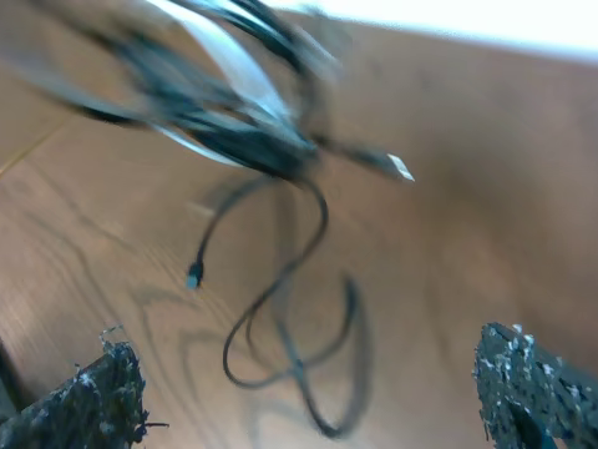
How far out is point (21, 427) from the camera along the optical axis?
60 mm

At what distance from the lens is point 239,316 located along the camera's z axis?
0.443m

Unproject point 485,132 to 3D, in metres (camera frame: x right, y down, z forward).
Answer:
(0.219, -0.108, 0.472)

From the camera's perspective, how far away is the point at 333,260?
0.444 meters

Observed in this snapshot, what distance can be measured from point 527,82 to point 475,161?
0.451ft

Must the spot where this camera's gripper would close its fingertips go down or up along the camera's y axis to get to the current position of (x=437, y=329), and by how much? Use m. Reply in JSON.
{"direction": "down", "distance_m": 0.062}

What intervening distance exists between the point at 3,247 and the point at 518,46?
826 millimetres

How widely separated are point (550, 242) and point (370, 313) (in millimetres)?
182

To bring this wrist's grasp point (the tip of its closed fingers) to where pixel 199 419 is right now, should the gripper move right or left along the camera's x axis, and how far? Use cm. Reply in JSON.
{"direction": "left", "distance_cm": 9.7}

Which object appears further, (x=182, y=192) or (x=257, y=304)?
(x=182, y=192)

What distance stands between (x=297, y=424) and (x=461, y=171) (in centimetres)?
31.6

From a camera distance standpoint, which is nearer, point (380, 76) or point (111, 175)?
point (380, 76)

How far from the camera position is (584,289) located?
0.347 metres

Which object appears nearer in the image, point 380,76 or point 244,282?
point 244,282

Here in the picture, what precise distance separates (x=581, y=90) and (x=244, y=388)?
49.8 cm

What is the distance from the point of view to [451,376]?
0.344m

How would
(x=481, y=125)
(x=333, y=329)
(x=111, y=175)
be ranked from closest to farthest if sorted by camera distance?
(x=333, y=329) < (x=481, y=125) < (x=111, y=175)

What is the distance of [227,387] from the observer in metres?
0.403

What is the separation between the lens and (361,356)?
14.87 inches

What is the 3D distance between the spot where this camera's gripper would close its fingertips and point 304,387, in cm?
30.8

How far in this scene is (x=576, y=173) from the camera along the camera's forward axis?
408 mm

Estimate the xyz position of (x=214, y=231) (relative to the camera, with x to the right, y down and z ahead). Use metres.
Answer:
(-0.108, 0.009, 0.521)

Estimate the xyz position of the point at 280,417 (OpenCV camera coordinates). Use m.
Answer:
(-0.017, 0.177, 0.371)

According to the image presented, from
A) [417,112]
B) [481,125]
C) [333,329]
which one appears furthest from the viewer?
[417,112]

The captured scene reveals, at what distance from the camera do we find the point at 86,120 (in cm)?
78.4

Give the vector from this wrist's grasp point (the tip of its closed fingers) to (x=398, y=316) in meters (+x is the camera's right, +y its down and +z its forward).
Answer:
(0.095, 0.053, 0.292)

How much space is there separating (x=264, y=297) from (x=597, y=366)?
11.95 inches
